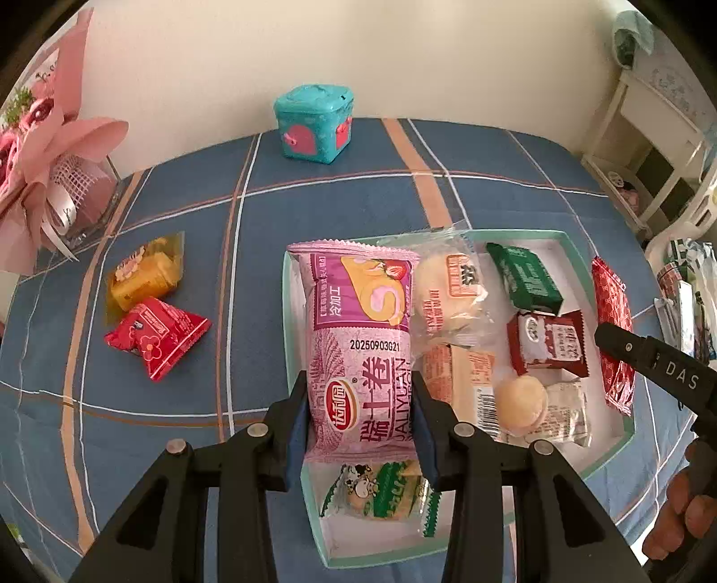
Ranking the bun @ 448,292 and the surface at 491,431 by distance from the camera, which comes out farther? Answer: The bun @ 448,292
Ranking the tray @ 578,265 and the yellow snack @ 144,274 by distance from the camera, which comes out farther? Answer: The tray
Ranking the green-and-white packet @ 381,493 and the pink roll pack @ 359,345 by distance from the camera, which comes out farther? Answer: The green-and-white packet
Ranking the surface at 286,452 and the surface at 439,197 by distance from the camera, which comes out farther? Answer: The surface at 439,197
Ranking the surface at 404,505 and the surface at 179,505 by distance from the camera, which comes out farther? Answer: The surface at 404,505
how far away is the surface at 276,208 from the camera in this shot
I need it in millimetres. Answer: 265 mm
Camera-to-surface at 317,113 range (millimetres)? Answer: 239 mm
